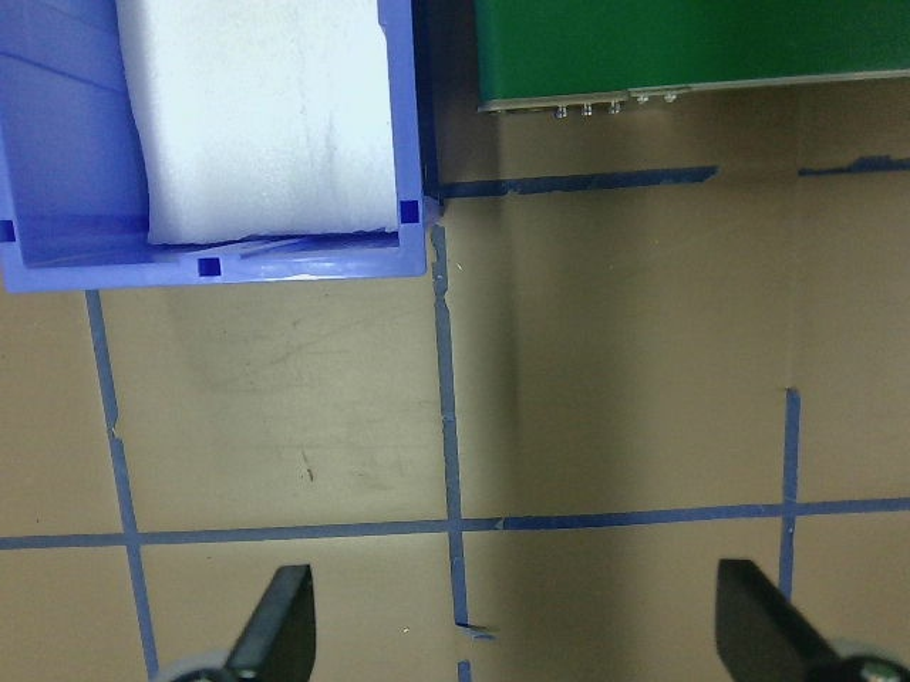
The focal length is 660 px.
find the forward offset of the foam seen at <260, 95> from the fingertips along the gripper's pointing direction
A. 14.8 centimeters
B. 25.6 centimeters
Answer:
B.
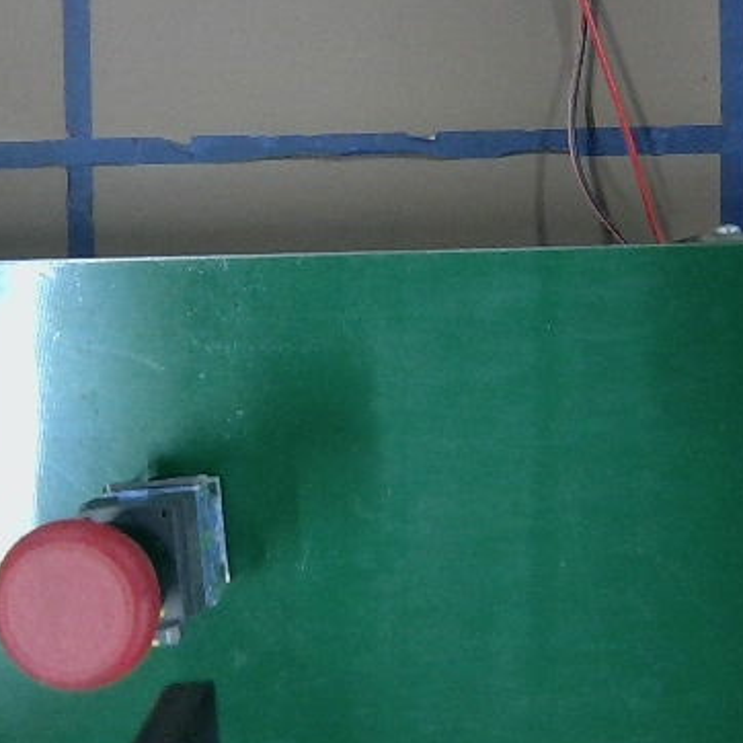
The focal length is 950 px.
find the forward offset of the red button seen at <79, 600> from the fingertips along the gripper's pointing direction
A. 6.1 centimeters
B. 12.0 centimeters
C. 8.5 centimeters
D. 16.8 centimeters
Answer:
A.
